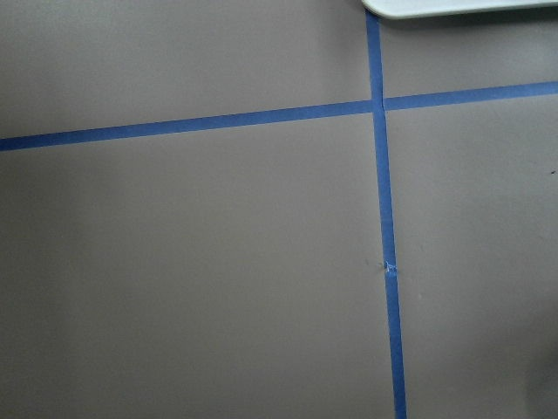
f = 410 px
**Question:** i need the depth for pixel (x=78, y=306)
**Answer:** Estimated at 34.8 centimetres.

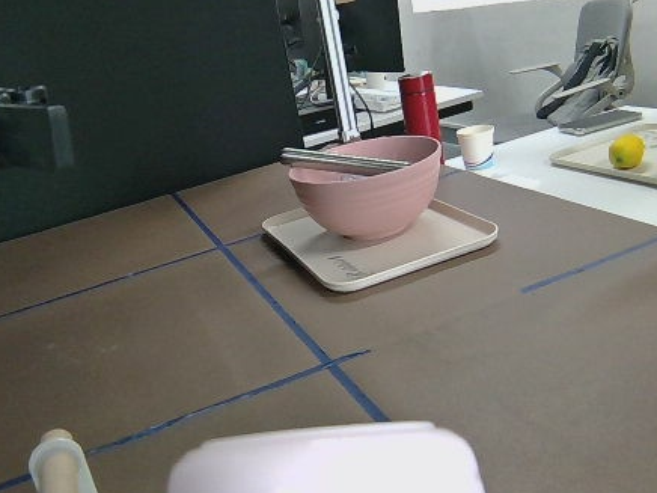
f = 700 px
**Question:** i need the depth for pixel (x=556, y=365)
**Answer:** Estimated at 57.0 centimetres.

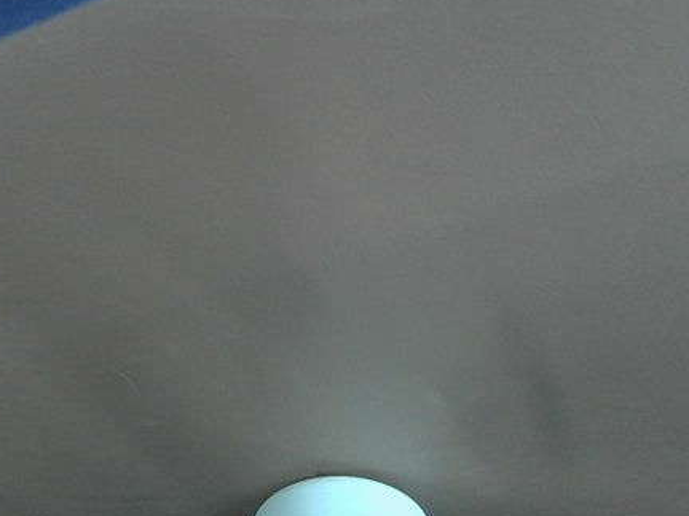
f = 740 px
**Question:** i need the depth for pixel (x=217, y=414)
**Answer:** Estimated at 21.3 centimetres.

